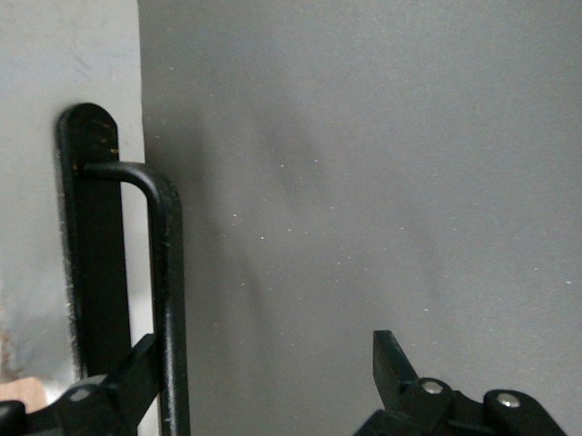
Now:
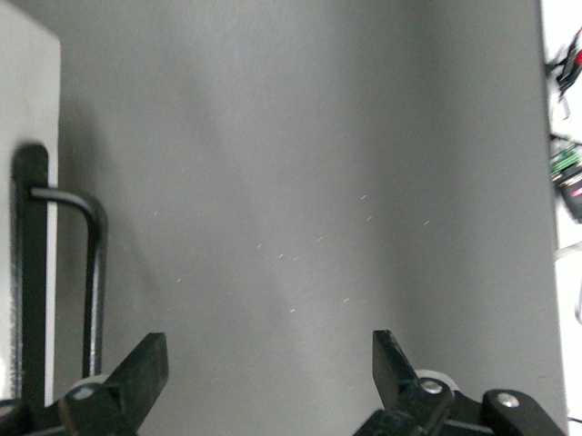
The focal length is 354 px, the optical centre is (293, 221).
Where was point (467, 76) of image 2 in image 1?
out of view
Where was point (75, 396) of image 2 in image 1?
on the gripper
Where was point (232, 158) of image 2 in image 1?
[499, 156]
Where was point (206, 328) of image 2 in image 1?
[456, 375]
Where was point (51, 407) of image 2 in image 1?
on the gripper
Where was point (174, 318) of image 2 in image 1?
[415, 358]
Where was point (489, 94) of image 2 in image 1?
out of view
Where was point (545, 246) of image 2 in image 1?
out of view
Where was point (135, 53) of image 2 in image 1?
[382, 43]
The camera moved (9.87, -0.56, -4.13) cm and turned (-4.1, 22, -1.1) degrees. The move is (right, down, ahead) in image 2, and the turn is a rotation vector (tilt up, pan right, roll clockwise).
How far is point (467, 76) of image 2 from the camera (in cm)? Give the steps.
Same point in image 1: out of view, so can't triangulate
Estimated depth ≈ 33.9 cm
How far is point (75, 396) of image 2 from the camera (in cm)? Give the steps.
Same point in image 1: it moves with the camera, so can't triangulate
Estimated depth ≈ 10.3 cm
